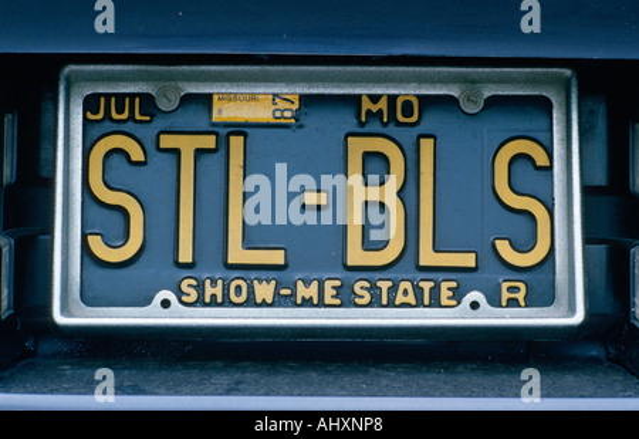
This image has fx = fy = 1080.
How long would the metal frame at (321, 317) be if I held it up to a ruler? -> 0.310 meters
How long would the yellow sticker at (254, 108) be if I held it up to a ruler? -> 0.051 meters
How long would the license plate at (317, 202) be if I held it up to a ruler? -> 0.308 meters
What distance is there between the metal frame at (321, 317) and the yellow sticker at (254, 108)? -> 0.130 meters
